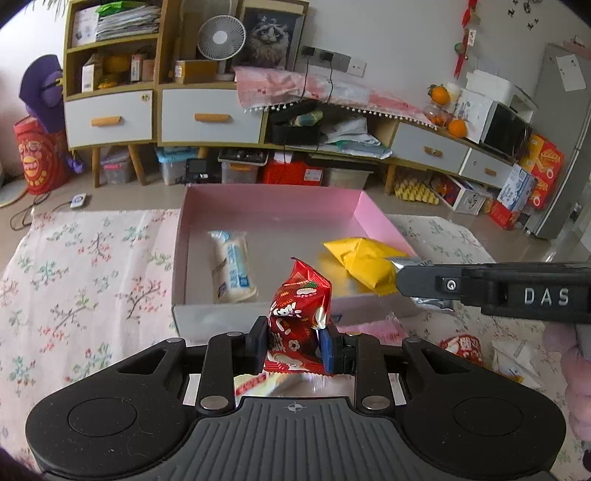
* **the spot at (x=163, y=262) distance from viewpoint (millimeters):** 275
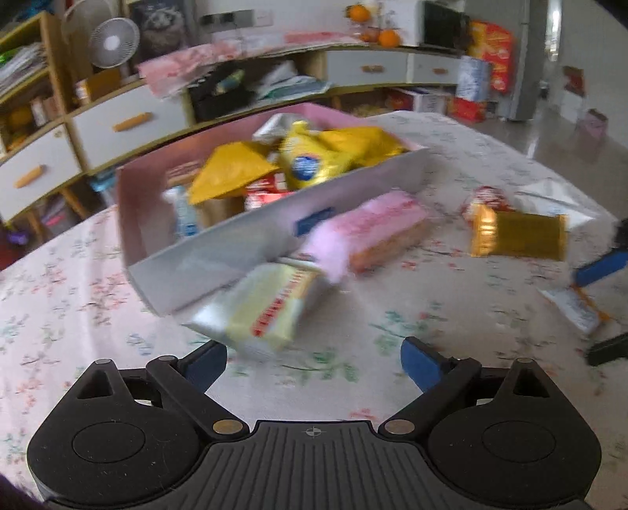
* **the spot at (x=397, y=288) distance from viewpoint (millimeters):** 180
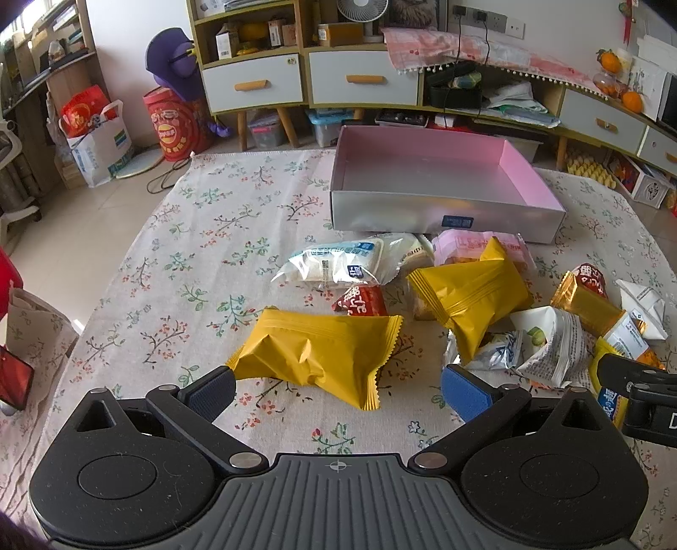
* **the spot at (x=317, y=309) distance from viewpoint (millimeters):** 266
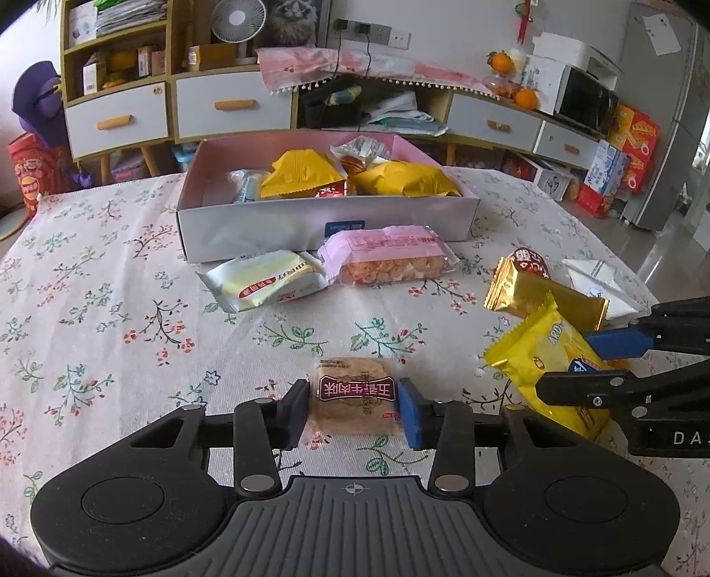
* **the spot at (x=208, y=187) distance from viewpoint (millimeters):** 317
